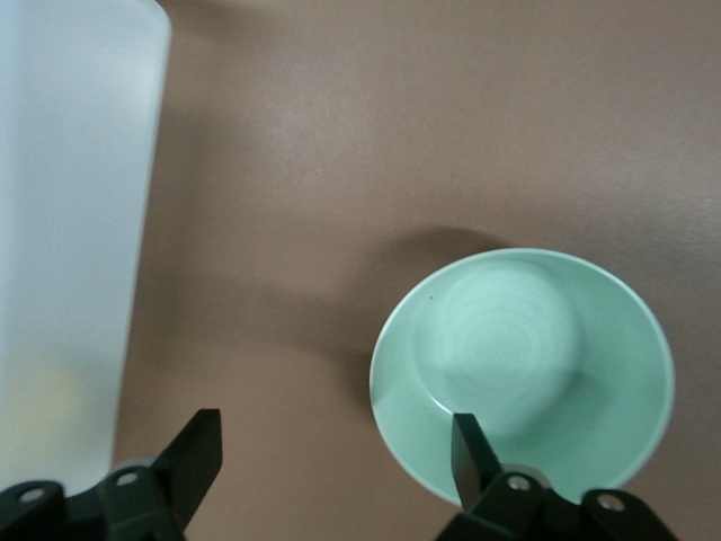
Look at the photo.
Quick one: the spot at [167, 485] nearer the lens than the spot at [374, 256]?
yes
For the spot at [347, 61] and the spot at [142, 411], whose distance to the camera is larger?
the spot at [142, 411]
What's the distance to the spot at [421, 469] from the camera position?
19.8 cm
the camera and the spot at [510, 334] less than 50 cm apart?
yes
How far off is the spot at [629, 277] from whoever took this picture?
20.5 cm
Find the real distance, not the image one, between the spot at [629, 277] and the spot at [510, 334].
6.1 cm
